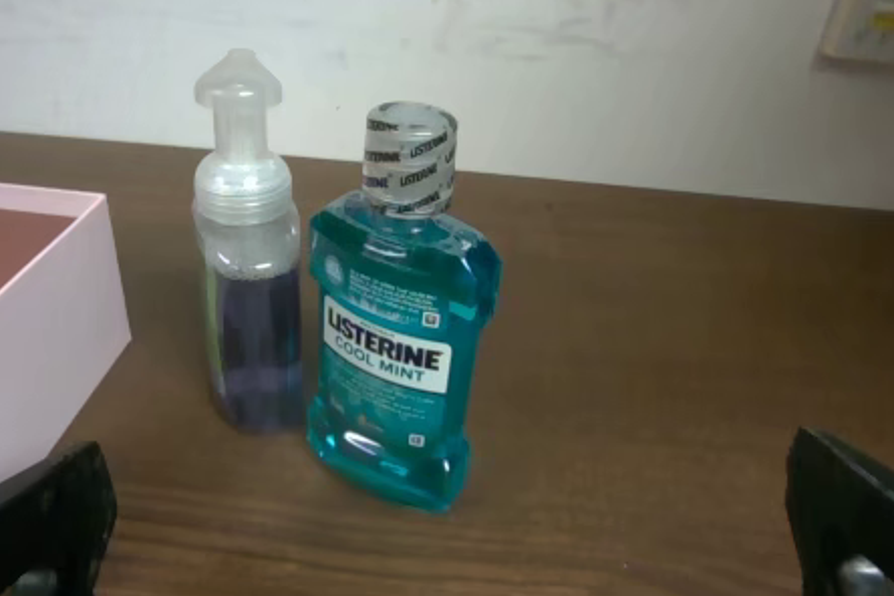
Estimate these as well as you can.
Operator: Q: how far are the fingertips from the mouthwash at pixel (393,351)?
Robot: 15.3 cm
Operator: Would the pump bottle at pixel (246,270) remain out ahead of the end effector after it moves 7 cm forward? Yes or no?
Robot: Yes
Operator: Is the pump bottle at pixel (246,270) on the gripper's right or left side?
Robot: Left
